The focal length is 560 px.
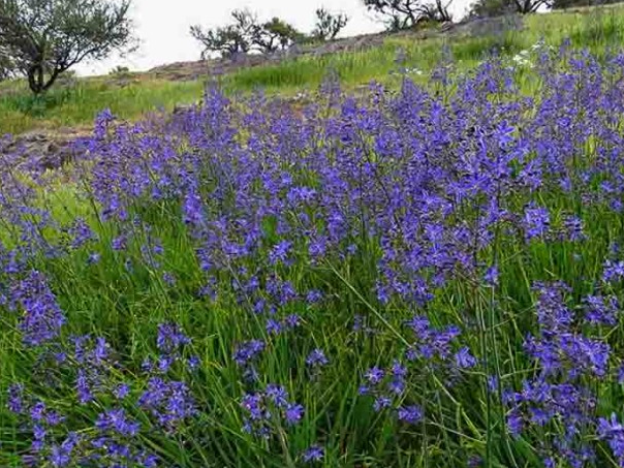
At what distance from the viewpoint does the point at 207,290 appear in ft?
8.86

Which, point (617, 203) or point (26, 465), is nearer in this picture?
point (26, 465)

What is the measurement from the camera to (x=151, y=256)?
3.04m

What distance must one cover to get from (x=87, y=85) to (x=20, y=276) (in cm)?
1772

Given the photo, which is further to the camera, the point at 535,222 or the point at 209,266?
the point at 209,266

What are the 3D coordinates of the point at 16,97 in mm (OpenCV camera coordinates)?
(-8859, -4084, 16389)

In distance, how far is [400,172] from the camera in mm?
2994

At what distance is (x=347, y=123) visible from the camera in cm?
310

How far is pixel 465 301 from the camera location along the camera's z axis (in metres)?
1.78

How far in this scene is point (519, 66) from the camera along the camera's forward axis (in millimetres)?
7684

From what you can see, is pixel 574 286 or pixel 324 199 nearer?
pixel 574 286

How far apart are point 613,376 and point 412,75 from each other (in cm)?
633

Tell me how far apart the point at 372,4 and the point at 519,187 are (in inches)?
1728

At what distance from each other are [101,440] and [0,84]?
26181mm

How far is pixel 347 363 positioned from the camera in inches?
95.4

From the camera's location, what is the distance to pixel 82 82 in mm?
20428

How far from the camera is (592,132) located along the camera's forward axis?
3.67m

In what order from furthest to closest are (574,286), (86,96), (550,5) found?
(550,5), (86,96), (574,286)

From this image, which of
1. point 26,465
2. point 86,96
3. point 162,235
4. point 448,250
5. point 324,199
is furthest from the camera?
point 86,96

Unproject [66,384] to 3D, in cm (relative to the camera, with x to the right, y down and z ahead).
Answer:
(-110, 68, 250)

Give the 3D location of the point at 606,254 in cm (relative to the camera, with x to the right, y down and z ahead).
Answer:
(138, 9, 266)

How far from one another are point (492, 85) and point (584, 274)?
240 centimetres

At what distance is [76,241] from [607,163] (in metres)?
3.16
